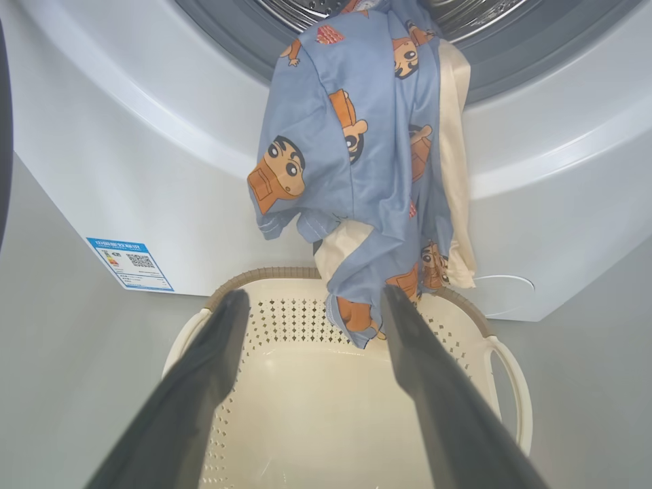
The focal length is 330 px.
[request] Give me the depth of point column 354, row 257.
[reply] 9.8 in.
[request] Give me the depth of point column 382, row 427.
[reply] 15.6 in.
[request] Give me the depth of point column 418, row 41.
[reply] 9.1 in.
